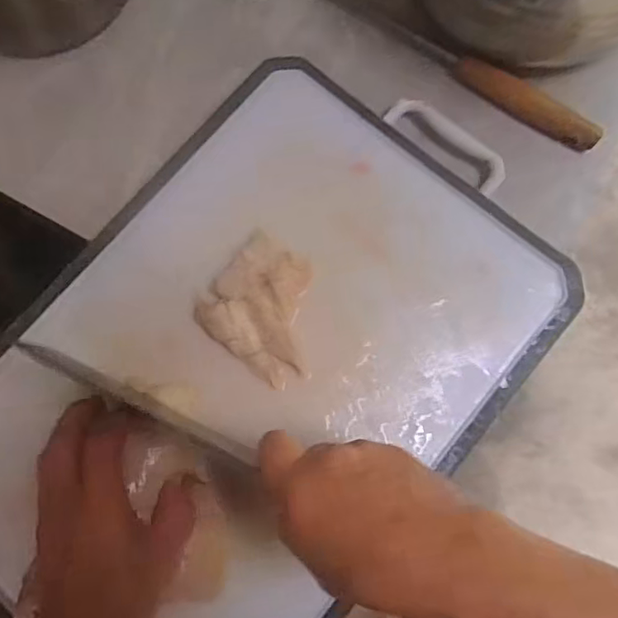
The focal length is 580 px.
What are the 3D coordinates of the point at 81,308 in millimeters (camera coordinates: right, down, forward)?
(-162, 0, 402)

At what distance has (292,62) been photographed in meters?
0.454

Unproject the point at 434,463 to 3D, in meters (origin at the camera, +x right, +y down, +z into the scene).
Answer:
(0.085, 0.104, 0.406)

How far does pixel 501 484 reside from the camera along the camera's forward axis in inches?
44.89

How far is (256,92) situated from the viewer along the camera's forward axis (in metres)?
0.443

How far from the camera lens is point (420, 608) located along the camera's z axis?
253 mm

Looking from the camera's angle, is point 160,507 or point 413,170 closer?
point 160,507

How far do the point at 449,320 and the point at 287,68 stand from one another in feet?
0.759

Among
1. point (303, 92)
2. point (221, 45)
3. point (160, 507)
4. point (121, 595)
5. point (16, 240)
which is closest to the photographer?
point (121, 595)

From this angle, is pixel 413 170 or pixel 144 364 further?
pixel 413 170

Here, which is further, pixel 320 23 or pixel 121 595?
pixel 320 23

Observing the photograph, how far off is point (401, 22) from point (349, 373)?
299 millimetres

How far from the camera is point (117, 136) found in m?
0.460

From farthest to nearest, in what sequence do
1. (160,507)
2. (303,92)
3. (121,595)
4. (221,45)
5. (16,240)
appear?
(16,240)
(221,45)
(303,92)
(160,507)
(121,595)

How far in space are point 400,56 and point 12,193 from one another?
33.2cm

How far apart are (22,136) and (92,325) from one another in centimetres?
18.1

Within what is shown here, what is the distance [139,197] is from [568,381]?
3.280ft

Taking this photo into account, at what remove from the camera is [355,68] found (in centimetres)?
47.7

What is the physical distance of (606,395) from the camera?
1.189 m

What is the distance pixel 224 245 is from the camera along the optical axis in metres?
0.423

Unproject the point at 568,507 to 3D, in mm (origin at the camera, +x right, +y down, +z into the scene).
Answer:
(481, 369, 1133)

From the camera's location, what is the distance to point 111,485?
1.029ft
